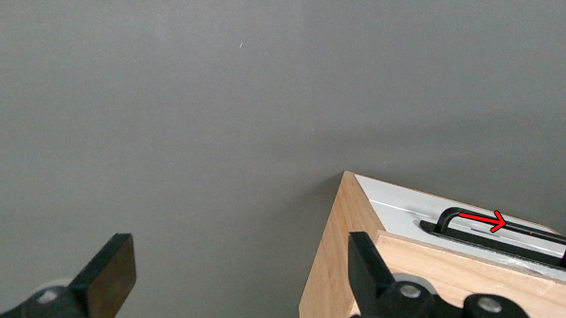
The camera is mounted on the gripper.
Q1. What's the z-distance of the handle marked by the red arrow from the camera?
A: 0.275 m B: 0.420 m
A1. B

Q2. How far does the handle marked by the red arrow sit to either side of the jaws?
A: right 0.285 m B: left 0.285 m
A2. A

